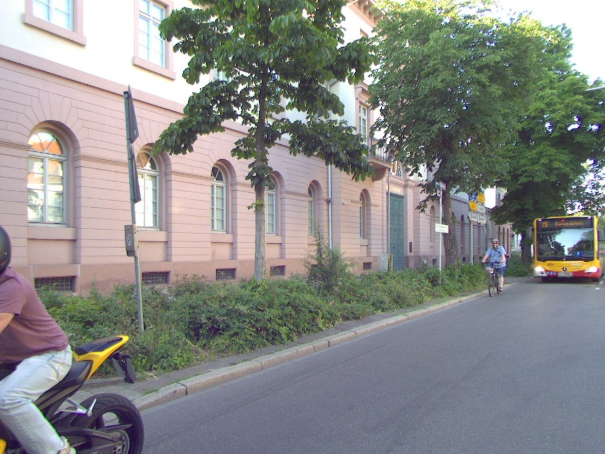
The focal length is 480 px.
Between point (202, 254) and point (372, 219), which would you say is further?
point (372, 219)

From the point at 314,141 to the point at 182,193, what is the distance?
702cm

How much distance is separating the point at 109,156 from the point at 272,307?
7.26 meters

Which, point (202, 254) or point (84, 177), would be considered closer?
point (84, 177)

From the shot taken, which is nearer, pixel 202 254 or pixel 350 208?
pixel 202 254

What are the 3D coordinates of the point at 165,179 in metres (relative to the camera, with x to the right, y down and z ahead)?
(-4.15, -1.39, 14.32)

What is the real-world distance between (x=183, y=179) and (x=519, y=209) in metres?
27.0

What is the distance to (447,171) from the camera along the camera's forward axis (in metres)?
17.4

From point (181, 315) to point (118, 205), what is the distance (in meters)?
6.61

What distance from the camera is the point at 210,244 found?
612 inches

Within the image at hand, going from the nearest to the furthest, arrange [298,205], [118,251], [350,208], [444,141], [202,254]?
[118,251] < [202,254] < [444,141] < [298,205] < [350,208]

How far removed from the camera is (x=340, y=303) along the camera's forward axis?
37.5ft

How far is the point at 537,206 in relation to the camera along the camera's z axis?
1306 inches

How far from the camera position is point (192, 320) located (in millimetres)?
7163

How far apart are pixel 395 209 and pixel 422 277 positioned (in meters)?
14.3

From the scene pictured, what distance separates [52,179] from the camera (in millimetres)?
11541

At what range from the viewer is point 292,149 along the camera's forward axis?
32.8 feet

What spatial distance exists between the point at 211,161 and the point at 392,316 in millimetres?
8132

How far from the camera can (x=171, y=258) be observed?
14.2 meters

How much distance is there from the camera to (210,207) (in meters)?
15.6

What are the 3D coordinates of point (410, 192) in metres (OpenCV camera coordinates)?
(6.78, -2.09, 31.22)

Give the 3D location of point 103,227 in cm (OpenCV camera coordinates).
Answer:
(-511, 0, 1197)

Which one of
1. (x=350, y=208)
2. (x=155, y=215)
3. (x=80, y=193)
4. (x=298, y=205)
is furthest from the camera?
(x=350, y=208)
